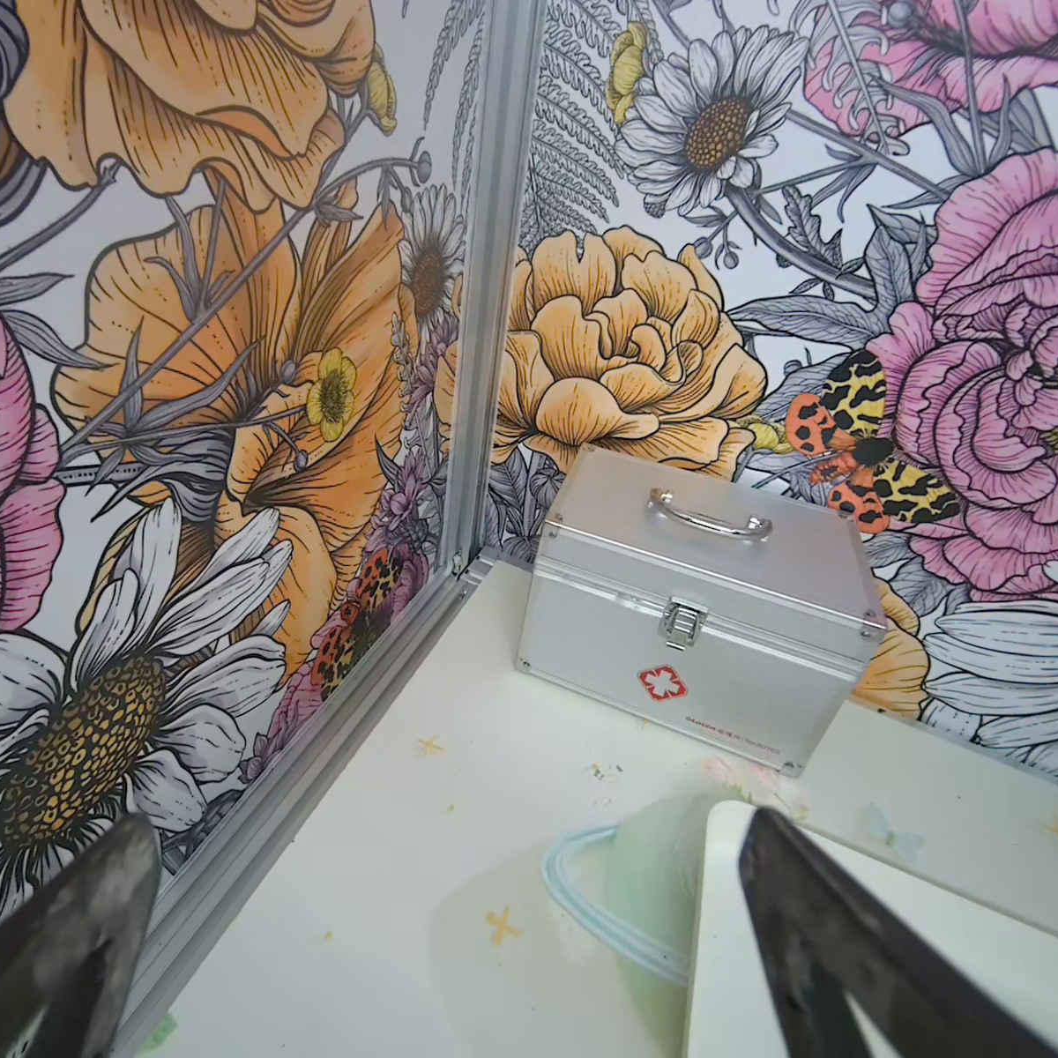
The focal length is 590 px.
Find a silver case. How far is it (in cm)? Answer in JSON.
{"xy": [771, 666], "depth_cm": 45.6}
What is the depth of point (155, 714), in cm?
37.0
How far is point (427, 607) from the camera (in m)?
0.684
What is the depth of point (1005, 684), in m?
0.530
